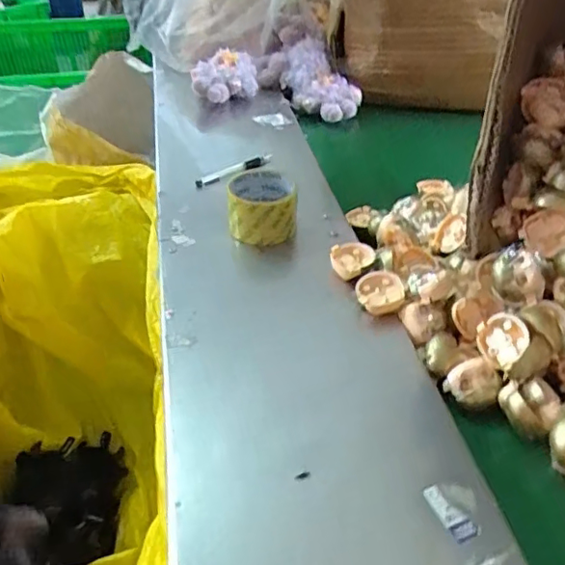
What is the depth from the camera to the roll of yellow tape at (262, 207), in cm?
71.2
